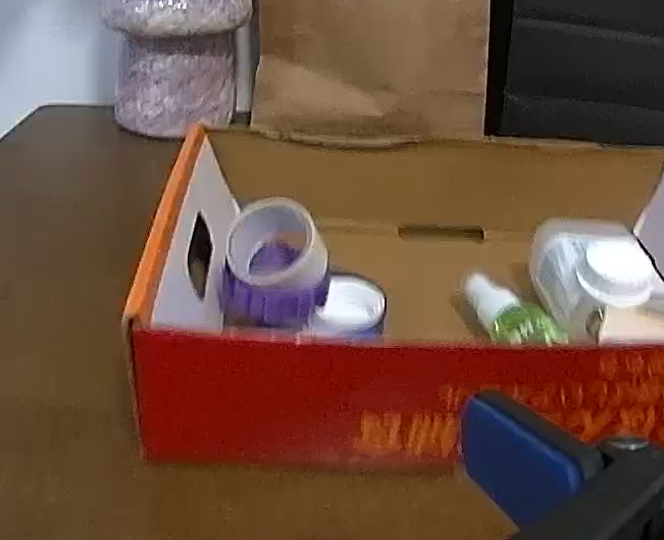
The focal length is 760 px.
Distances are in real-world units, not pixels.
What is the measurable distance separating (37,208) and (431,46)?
0.361 meters

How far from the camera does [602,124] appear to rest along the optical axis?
0.632 meters

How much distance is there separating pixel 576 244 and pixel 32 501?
1.025ft

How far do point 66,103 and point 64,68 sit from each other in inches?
1.90

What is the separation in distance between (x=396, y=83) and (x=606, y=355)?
0.423 meters

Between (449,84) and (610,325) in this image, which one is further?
(449,84)

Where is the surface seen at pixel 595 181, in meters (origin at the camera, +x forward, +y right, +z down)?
(0.511, 0.186, -0.059)

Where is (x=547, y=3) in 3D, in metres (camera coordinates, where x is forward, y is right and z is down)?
(0.589, 0.184, -0.216)

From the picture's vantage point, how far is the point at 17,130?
0.657 meters

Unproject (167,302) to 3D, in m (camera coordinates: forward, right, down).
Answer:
(0.317, -0.069, 0.014)

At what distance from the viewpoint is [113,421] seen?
1.105ft

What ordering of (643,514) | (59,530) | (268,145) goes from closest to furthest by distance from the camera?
(643,514) < (59,530) < (268,145)

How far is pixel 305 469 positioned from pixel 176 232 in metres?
0.128

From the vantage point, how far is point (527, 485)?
121 mm

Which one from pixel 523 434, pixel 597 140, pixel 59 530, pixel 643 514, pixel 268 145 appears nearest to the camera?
pixel 643 514

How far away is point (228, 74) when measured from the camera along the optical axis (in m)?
0.667

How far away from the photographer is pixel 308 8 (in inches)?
25.71

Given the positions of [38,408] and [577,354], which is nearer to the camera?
[577,354]

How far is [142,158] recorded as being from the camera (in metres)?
0.615

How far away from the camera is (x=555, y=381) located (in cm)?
29.7

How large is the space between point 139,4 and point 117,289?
0.276m

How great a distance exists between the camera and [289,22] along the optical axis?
0.666 metres

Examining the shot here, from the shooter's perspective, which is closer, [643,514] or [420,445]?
[643,514]
